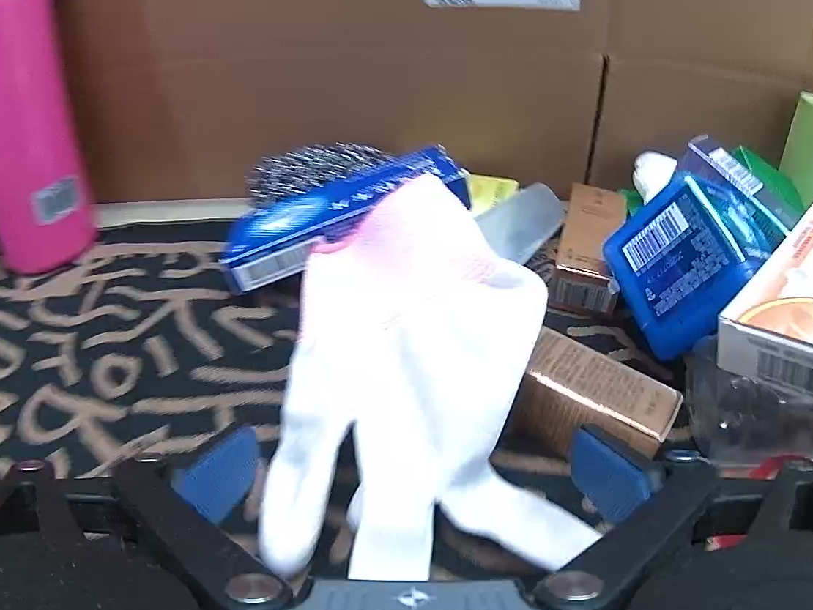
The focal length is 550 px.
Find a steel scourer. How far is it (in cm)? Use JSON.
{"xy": [310, 164], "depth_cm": 27.8}
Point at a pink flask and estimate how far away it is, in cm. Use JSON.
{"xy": [10, 94], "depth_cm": 20.5}
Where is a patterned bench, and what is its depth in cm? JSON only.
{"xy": [17, 387], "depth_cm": 19.4}
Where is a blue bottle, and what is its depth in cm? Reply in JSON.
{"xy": [684, 255], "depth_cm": 18.5}
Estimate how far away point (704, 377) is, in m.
0.175
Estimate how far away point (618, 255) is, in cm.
21.1
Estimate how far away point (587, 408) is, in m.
0.163
